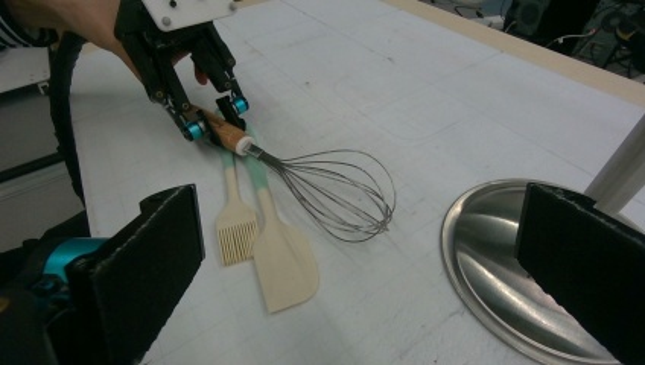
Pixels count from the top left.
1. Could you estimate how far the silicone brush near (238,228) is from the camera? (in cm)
Somewhere near 25.5 cm.
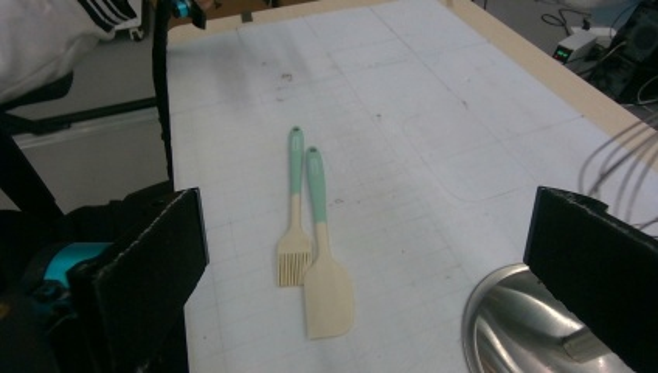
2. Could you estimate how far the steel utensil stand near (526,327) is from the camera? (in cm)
Somewhere near 26.6 cm.
